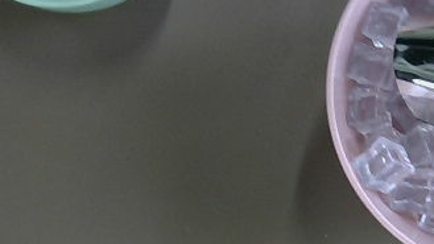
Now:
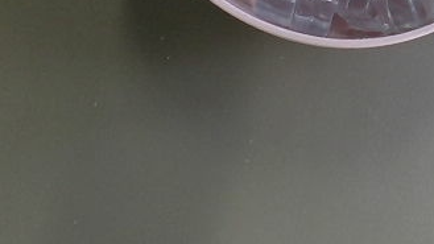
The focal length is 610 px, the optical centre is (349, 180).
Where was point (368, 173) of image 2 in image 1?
out of view
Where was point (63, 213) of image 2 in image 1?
out of view
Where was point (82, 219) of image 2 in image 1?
out of view
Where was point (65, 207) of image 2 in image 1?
out of view
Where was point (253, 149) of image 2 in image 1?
out of view
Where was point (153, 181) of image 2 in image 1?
out of view
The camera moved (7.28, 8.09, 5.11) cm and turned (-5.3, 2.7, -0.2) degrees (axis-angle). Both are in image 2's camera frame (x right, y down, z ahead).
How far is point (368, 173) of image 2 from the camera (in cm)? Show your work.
Same point in image 1: out of view, so can't triangulate
Estimated depth: about 36.2 cm
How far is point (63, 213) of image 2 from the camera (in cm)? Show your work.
Same point in image 1: out of view, so can't triangulate
Estimated depth: about 34.5 cm
